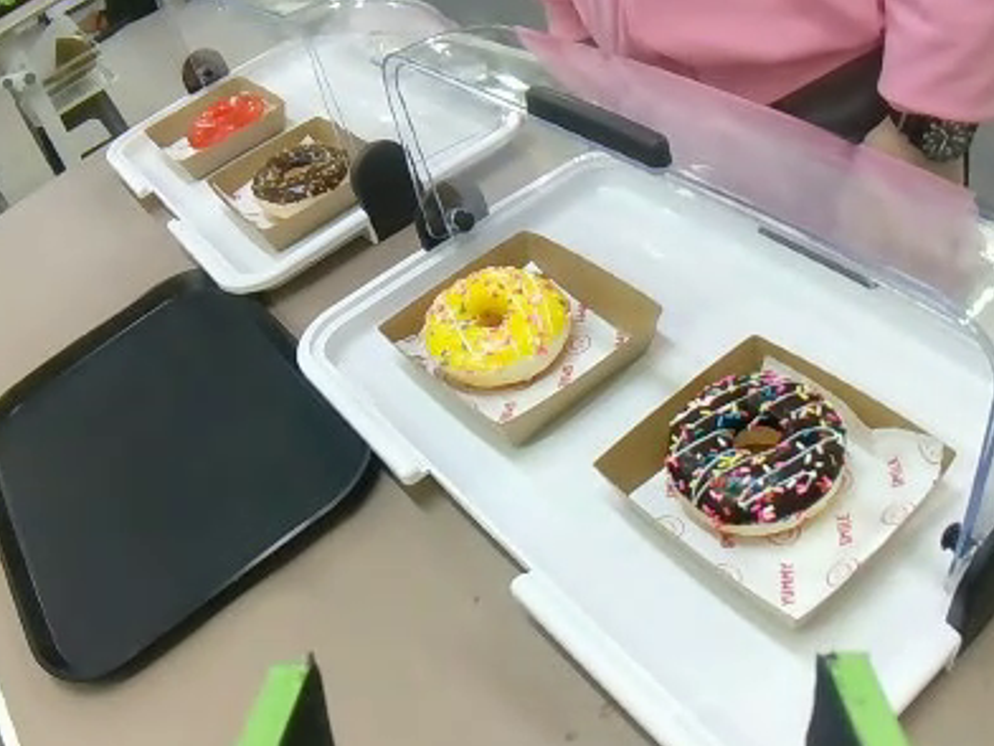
(1) For the yellow donut to reach the white tray seen at <716, 678>, which depth direction relative to the camera is needed: farther or closer? Return JSON.
Solution: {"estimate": "closer"}
(2) Toward the black tray seen at <153, 465>: does the white tray seen at <716, 678> go closer to the camera or farther from the camera? Return JSON.
Solution: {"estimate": "farther"}
(3) Check this for me: is the yellow donut narrower than 40 mm? Return JSON.
Solution: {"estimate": false}
(4) To put the black tray seen at <153, 465> where the white paper seen at <794, 567> is, should it go right or left in the photo? Return JSON.
Solution: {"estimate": "right"}
(5) Which way should someone move the white tray seen at <716, 678> so it appears centred left-to-right in the photo, with the camera unchanged? Return JSON.
Solution: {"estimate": "left"}
(6) What is the camera-frame offset (left/right, up/down, forward/back) of the yellow donut seen at <500, 323> relative to the white paper seen at <794, 567>? Report lengths in mm. Positive means right and up and forward. Return JSON.
Solution: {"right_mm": -149, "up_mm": 130, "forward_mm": 142}
